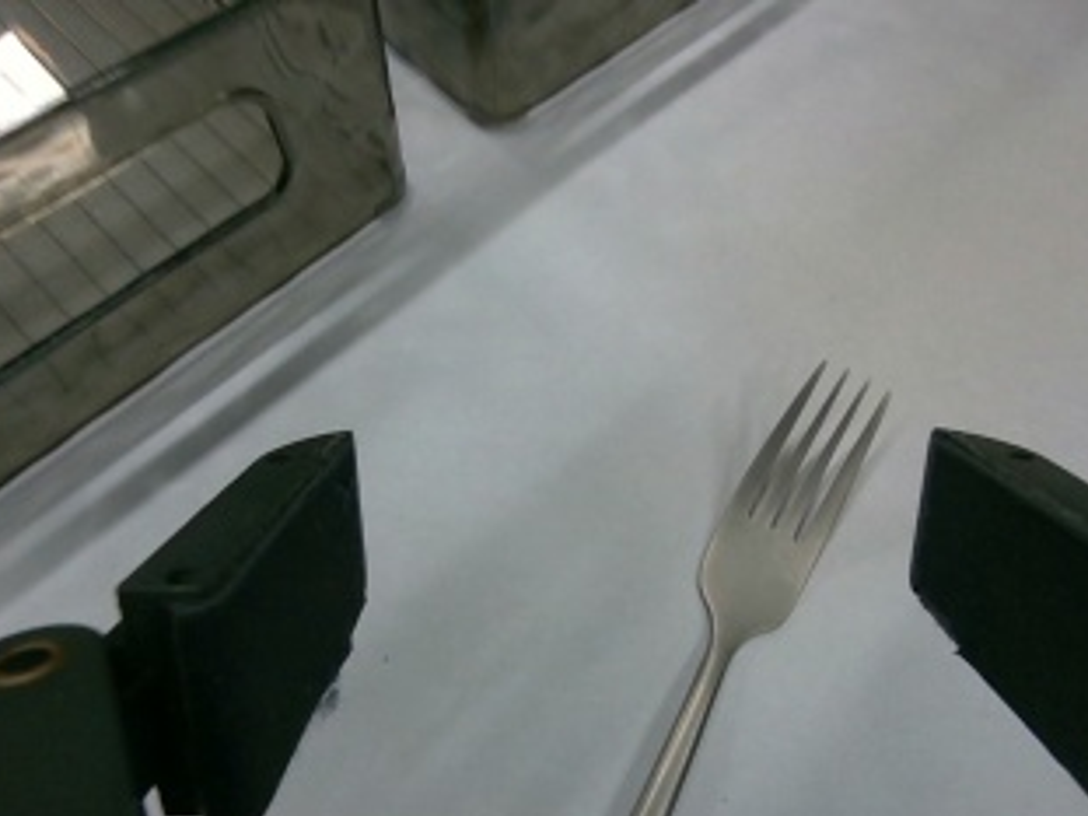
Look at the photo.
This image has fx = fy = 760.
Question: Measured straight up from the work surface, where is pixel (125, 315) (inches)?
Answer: Its height is 1 inch.

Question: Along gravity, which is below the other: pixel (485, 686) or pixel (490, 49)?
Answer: It's pixel (485, 686).

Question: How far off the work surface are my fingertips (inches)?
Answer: I'd estimate 3 inches.

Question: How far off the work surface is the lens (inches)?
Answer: The camera is at 7 inches.

